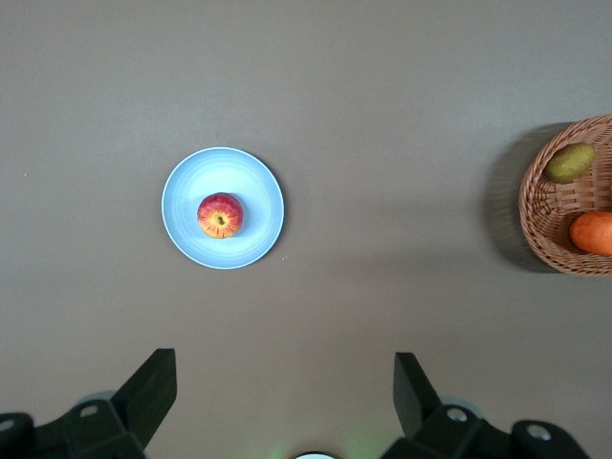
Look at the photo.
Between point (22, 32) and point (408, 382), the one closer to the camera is point (408, 382).
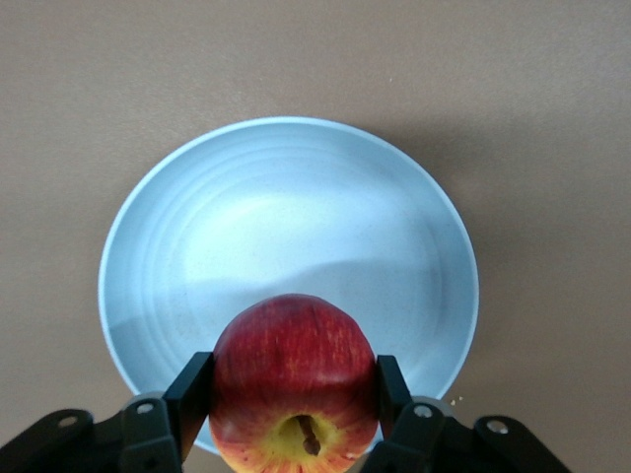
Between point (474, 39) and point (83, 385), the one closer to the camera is point (474, 39).
